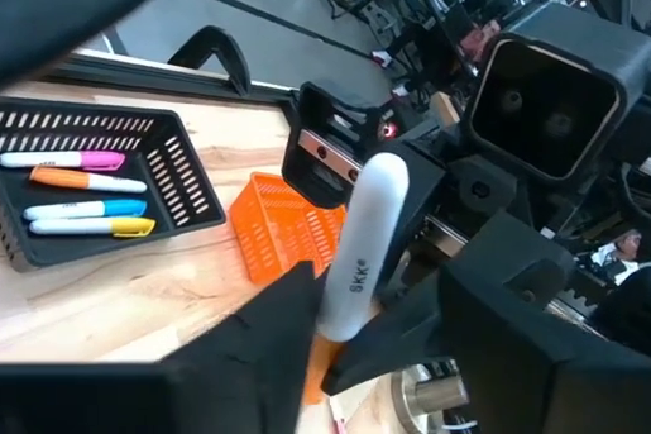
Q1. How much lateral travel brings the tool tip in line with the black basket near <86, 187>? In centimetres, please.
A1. left 21.0 cm

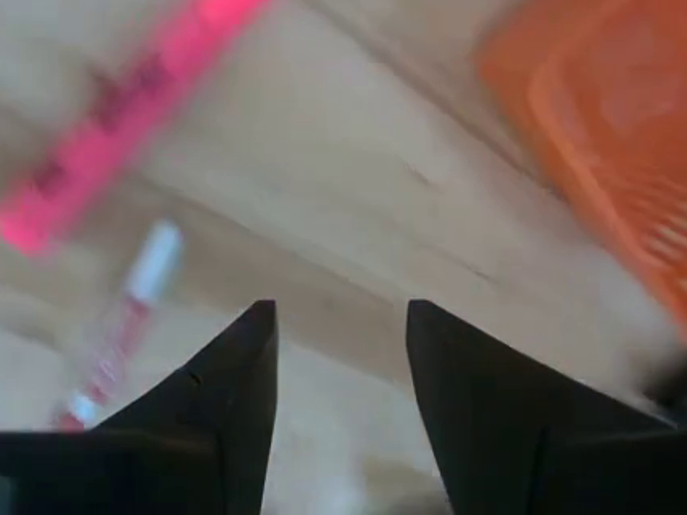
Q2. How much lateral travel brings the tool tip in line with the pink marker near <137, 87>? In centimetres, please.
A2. left 5.7 cm

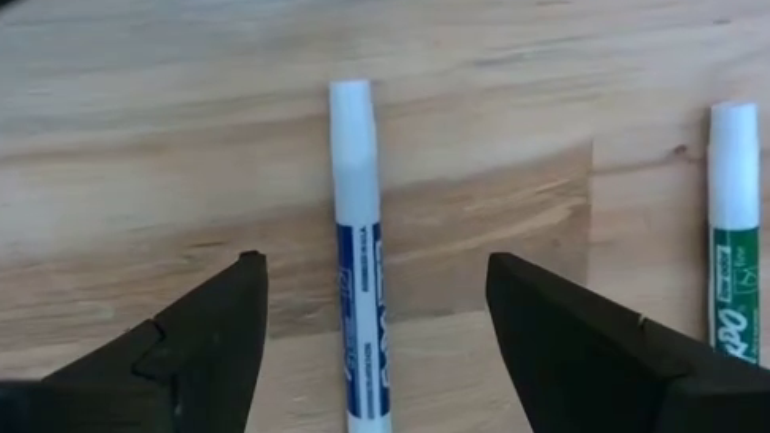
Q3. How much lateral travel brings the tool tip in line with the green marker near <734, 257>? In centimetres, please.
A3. right 8.9 cm

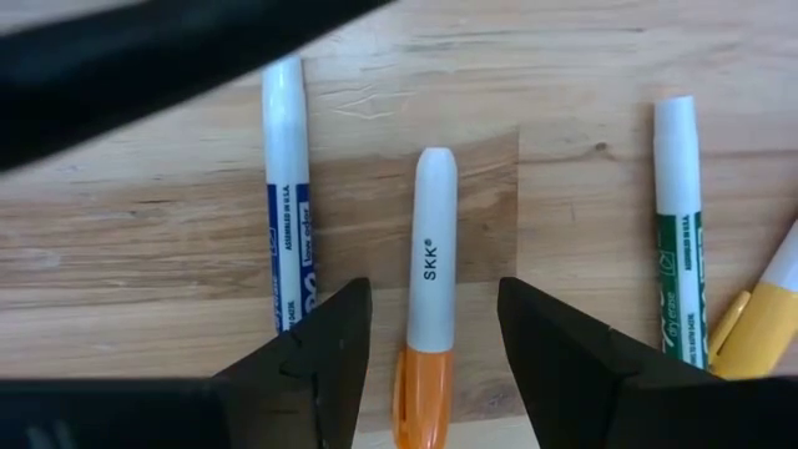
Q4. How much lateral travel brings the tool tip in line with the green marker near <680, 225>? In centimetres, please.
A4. right 6.3 cm

